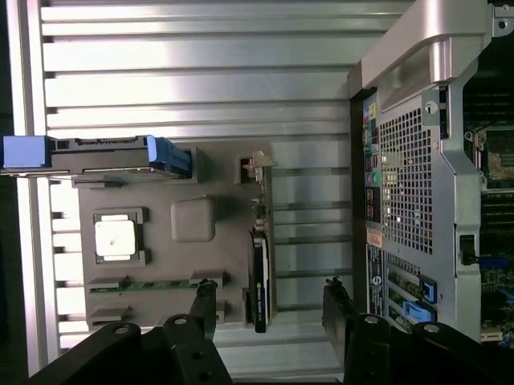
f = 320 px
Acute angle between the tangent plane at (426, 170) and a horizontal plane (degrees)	86 deg
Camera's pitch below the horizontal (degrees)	88 deg
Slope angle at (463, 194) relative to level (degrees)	1 deg
